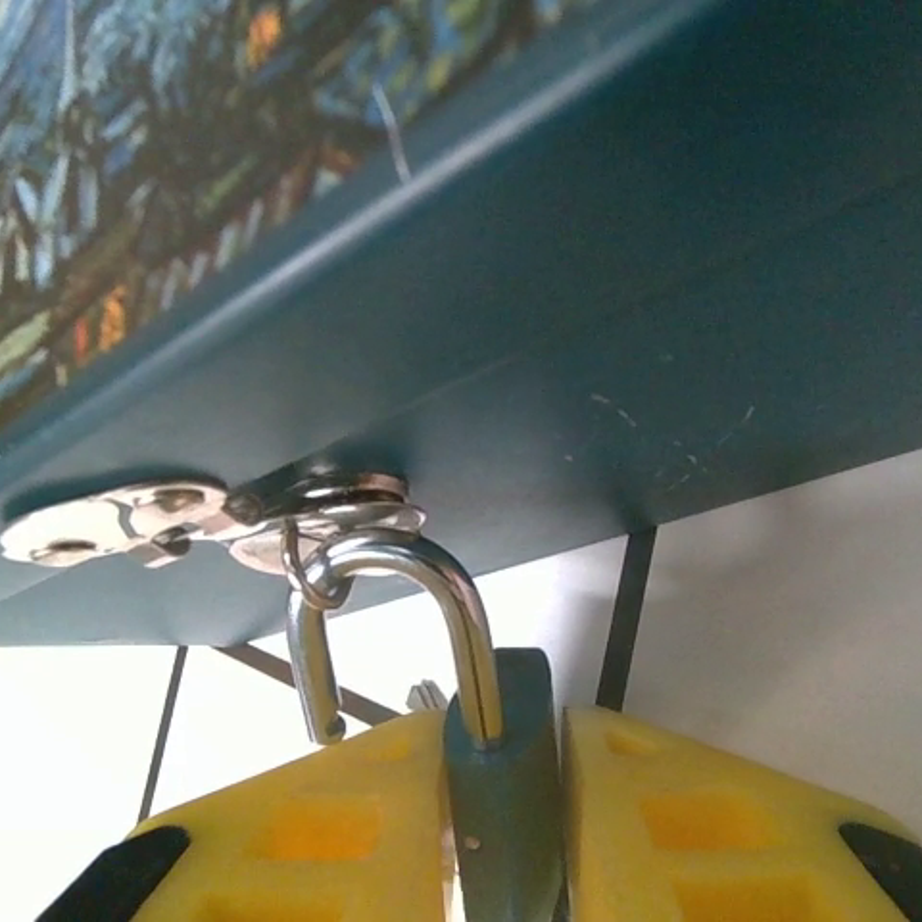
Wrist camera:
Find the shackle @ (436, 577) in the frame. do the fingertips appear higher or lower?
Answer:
Lower
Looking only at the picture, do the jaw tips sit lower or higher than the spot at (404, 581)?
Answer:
Lower
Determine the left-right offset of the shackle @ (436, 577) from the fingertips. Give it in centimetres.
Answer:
Left: 0.7 cm
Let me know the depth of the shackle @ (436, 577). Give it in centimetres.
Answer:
7.1 cm
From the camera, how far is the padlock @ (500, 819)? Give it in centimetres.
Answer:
7.7 cm
